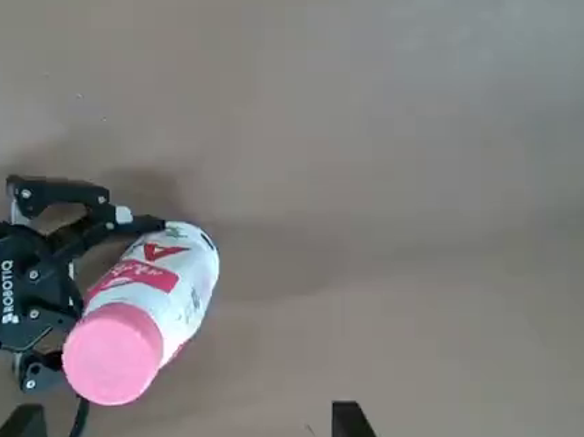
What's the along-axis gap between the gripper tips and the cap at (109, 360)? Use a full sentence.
To be level with the cap at (109, 360), the gripper must still advance 4.9 cm.

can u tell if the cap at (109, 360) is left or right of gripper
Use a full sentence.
To grasp the cap at (109, 360), the jaws have to slide left.

